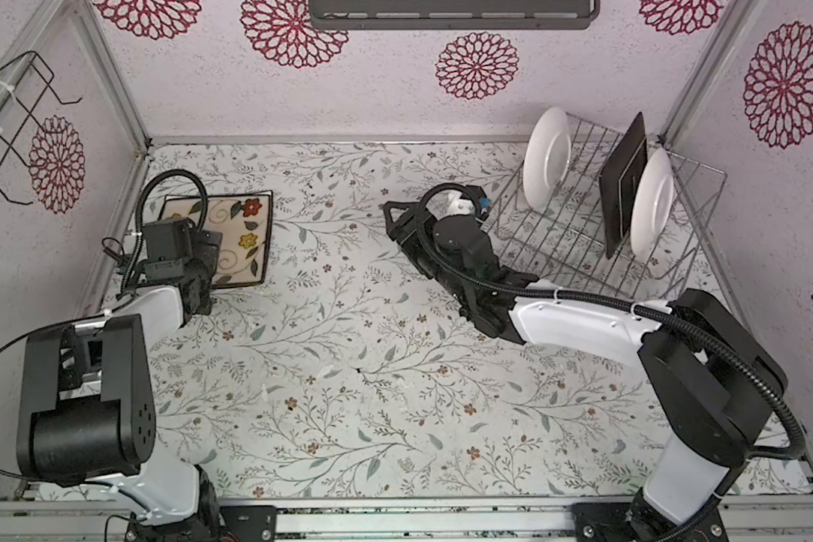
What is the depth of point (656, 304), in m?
0.531
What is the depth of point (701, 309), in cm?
50.3
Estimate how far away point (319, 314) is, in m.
0.974
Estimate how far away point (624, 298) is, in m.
0.981
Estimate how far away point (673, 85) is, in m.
1.182
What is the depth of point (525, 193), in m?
1.037
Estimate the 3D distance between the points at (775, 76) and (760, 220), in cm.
25.3
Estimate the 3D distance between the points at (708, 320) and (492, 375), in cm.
46.1
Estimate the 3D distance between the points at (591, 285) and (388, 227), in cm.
42.9
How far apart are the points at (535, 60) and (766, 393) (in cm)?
82.9
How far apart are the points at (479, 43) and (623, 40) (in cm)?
28.4
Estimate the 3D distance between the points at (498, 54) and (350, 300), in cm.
57.1
